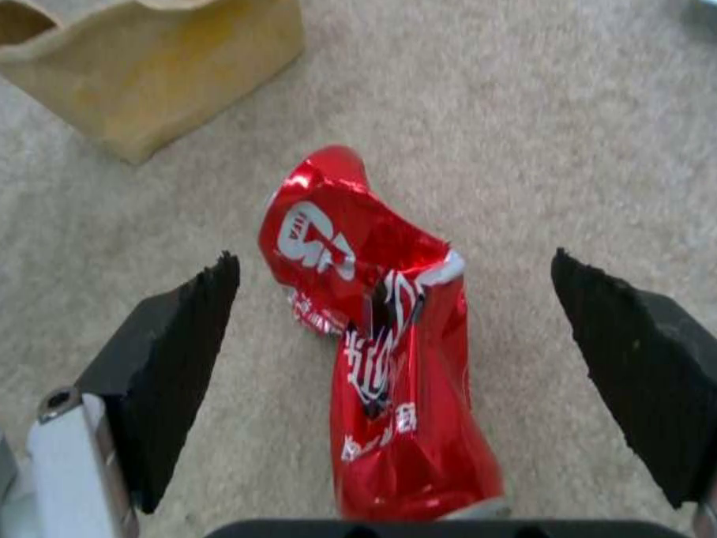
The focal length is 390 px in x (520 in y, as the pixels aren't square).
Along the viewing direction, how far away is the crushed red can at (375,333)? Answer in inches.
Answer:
5.9 in.
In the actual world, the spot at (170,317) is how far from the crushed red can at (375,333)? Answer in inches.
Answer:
3.1 in.
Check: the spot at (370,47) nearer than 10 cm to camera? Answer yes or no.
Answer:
No.
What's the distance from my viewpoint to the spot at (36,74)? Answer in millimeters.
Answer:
198 mm.
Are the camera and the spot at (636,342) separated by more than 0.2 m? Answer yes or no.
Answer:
No.
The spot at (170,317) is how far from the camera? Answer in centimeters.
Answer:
8.9 cm.
